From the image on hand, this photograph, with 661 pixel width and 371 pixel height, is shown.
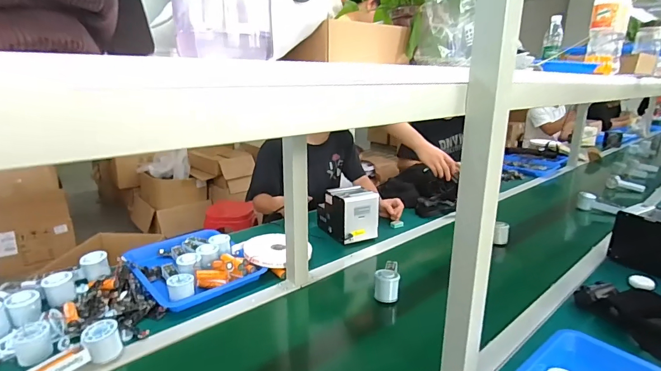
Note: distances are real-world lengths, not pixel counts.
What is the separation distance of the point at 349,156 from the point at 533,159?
4.047ft

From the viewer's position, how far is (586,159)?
6.919 feet

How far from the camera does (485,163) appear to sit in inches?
18.90

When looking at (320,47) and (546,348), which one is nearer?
(320,47)

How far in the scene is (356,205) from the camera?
109.5 centimetres

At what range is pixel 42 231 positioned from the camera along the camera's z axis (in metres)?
2.364

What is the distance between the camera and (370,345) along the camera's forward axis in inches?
44.10

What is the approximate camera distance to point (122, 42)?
0.316m

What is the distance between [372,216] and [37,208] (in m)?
2.257

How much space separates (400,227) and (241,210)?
1246 millimetres

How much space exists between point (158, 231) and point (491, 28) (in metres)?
2.649

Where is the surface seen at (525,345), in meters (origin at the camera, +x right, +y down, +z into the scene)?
(0.353, 0.290, 0.679)

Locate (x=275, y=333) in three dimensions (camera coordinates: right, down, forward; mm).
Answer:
(-123, 334, 844)

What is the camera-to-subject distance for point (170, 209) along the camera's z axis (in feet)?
8.944

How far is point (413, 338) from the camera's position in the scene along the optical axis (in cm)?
107.8

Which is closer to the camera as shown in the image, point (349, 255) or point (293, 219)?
point (293, 219)

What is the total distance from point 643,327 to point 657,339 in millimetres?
28

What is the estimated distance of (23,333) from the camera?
67.1 cm

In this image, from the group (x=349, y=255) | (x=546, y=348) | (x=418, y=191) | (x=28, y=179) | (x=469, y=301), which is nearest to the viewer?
(x=469, y=301)

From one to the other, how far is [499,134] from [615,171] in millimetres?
1925

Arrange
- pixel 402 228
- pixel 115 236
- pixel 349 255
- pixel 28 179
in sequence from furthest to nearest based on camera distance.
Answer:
pixel 28 179 → pixel 115 236 → pixel 402 228 → pixel 349 255

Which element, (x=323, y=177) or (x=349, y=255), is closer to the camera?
(x=349, y=255)

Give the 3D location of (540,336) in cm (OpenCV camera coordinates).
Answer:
(39.8, 28.6, 71.2)
